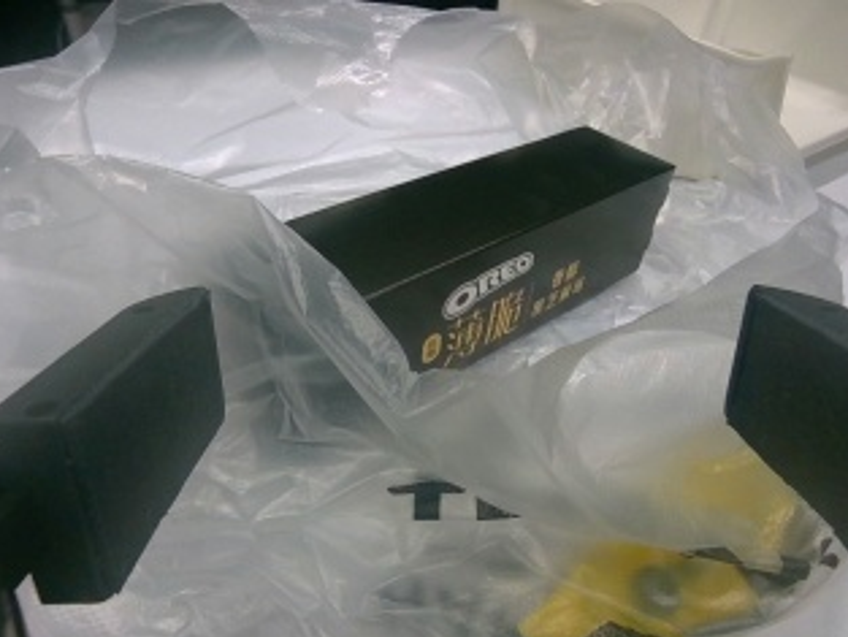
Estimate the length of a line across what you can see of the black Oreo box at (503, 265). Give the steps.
Actual span ≈ 6.9 cm
Opposite edges: (470, 163), (527, 335)
Apparent span = √((527 − 470)² + (335 − 163)²) = 181 px
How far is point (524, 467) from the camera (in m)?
0.115
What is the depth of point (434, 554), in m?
0.155
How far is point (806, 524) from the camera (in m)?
0.140
